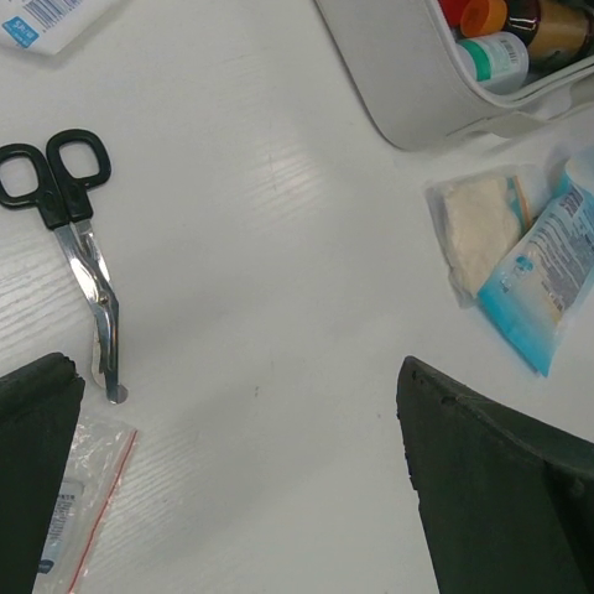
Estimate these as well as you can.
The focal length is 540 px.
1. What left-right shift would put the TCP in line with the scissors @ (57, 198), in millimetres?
Left by 99 millimetres.
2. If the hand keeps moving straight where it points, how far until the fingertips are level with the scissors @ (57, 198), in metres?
About 0.136 metres.
